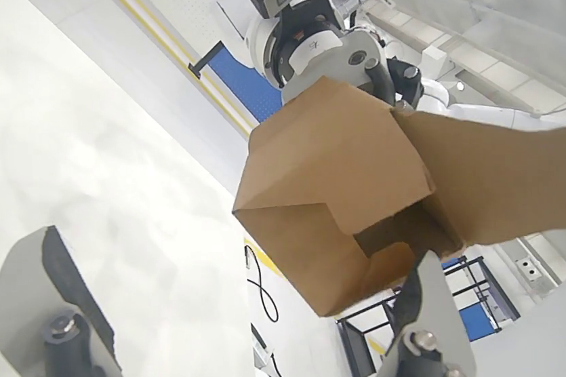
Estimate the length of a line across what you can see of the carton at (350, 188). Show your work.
Real size ≈ 11.1 cm
Edge pixels: (240, 222), (556, 128)
Size in pixels = sqrt((556 - 240)^2 + (222 - 128)^2) = 330 px
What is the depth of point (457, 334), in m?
0.088
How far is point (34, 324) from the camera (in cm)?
7.8
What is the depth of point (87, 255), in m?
0.325
